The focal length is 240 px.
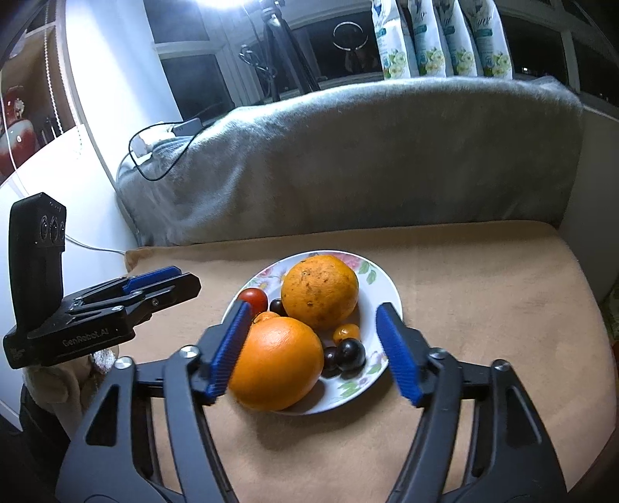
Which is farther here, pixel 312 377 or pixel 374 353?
pixel 374 353

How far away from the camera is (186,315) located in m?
0.293

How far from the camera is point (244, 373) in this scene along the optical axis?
12.9 cm

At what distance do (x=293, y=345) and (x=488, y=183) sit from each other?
0.260 meters

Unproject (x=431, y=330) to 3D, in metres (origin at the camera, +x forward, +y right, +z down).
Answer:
(0.185, 0.109, 0.076)

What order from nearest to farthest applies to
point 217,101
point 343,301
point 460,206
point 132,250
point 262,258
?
1. point 343,301
2. point 460,206
3. point 262,258
4. point 132,250
5. point 217,101

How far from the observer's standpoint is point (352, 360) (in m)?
0.159

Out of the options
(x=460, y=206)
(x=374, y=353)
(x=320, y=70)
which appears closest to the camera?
(x=374, y=353)

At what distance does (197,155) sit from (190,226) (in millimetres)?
119

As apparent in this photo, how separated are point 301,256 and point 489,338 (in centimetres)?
21.8

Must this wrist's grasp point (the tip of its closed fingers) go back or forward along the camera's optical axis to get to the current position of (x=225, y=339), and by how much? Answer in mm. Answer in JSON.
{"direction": "back", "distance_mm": 46}

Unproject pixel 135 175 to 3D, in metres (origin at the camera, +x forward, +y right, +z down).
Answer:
(0.369, -0.353, -0.141)

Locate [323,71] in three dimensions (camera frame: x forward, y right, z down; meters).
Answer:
(1.093, 0.069, -0.992)

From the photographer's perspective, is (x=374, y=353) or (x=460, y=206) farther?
(x=460, y=206)

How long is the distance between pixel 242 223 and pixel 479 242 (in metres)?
0.311

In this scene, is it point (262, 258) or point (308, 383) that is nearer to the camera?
point (308, 383)

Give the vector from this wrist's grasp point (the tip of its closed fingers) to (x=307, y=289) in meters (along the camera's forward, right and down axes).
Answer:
(0.066, -0.004, 0.000)

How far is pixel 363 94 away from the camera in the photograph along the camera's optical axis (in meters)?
0.199

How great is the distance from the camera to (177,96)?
0.609 meters

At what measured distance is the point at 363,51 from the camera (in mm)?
962

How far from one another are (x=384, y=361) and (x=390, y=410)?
0.044 m

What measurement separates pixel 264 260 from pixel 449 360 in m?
0.294

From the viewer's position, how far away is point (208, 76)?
74.0 cm

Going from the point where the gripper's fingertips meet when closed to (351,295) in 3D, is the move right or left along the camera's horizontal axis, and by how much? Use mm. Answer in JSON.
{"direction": "right", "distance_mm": 33}

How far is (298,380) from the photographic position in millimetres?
133

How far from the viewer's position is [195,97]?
0.714 meters

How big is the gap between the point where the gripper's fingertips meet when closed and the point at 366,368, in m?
0.076
